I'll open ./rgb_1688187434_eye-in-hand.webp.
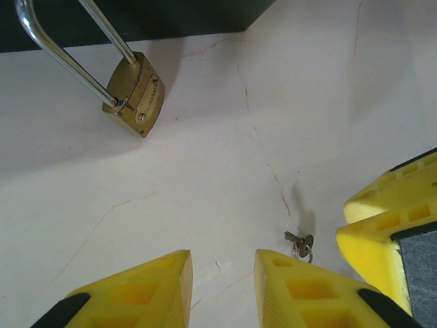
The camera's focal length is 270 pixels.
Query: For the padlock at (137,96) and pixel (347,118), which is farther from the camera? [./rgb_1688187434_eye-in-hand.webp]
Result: Pixel (347,118)
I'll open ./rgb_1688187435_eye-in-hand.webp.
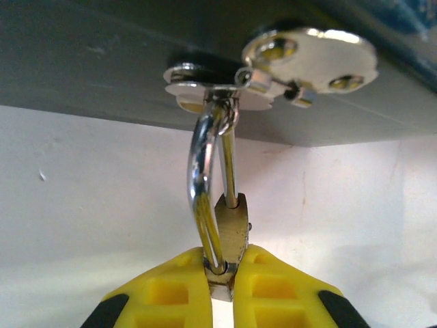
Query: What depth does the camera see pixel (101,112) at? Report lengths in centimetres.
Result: Roughly 8.4 centimetres
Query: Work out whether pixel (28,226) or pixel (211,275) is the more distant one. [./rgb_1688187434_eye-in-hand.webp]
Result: Pixel (211,275)
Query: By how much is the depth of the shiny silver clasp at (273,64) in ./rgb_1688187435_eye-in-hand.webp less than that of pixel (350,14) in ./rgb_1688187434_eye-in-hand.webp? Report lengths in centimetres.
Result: 19.0 centimetres
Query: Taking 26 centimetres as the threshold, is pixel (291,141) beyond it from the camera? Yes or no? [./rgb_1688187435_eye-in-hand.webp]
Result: No
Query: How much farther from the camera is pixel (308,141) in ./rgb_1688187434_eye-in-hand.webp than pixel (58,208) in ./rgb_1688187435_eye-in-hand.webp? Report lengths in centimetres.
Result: 10.7 centimetres
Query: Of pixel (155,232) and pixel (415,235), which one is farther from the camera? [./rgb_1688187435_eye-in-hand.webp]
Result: Pixel (415,235)
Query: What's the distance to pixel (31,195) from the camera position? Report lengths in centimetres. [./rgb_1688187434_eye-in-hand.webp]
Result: Roughly 11.0 centimetres
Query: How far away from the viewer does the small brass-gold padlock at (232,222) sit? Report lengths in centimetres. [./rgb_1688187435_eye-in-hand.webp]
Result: Roughly 8.4 centimetres
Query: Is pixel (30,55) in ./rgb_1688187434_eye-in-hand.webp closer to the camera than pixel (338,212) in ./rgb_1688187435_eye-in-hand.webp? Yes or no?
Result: Yes
